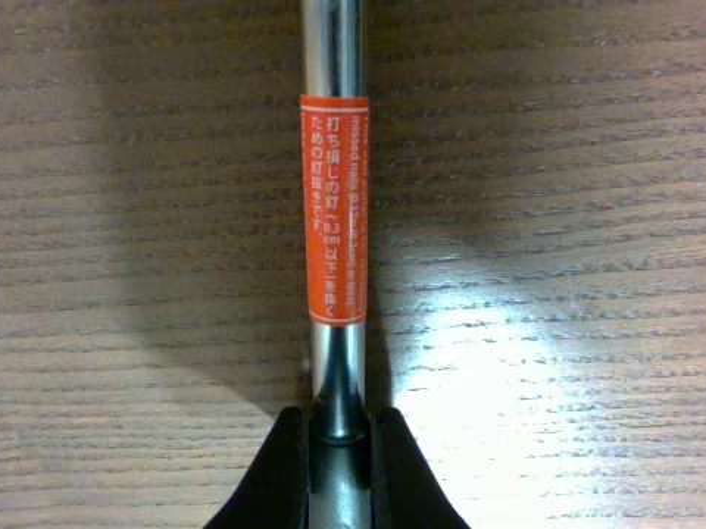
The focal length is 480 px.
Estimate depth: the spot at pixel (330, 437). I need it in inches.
About 3.4 in.
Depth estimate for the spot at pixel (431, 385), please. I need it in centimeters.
About 9.6 cm.
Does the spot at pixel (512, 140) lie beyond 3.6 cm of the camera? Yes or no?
Yes.
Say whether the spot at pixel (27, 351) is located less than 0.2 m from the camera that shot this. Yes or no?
Yes.
